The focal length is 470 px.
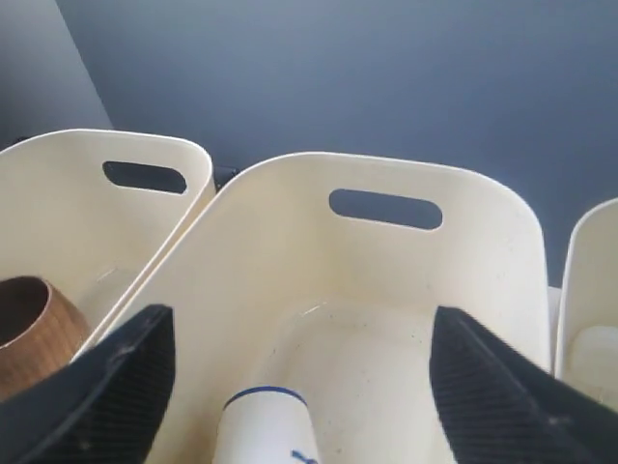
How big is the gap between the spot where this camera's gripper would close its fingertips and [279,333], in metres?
0.248

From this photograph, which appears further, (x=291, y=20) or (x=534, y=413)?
(x=291, y=20)

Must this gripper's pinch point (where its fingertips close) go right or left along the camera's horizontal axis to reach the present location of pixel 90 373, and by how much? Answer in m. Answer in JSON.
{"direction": "left", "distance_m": 0.037}

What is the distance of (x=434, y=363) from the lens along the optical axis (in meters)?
0.118

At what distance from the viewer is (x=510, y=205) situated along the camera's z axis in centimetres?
25.3

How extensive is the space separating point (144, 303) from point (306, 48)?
532mm

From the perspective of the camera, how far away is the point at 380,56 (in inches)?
25.27

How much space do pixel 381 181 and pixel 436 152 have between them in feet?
1.437

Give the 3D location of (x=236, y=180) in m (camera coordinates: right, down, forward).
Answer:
(-0.043, -0.019, 0.289)

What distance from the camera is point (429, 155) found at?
0.714m

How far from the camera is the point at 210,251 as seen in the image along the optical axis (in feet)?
0.900

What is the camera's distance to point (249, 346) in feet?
1.106

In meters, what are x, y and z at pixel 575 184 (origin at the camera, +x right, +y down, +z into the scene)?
(0.364, -0.038, 0.654)

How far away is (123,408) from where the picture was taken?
8.9 cm

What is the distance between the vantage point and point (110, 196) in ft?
1.277

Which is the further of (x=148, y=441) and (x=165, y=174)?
(x=165, y=174)

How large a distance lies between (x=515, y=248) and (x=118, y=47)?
31.18 inches

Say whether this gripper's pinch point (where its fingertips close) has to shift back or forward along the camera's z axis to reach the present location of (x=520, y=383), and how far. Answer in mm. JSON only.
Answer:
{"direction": "back", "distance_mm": 38}

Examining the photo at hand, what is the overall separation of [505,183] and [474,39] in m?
0.219

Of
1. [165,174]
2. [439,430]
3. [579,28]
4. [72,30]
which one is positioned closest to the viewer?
[439,430]

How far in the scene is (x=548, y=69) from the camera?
0.571m

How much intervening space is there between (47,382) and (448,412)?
0.269 feet

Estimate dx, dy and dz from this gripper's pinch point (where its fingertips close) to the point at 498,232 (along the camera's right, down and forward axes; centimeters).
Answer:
(10.5, -2.1, 14.1)

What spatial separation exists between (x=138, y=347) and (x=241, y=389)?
0.252m

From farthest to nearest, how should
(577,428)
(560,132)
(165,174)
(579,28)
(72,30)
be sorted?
(72,30), (560,132), (579,28), (165,174), (577,428)

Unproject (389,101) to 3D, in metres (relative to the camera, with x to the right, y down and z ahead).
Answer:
(0.117, -0.157, 0.681)

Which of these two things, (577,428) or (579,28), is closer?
(577,428)
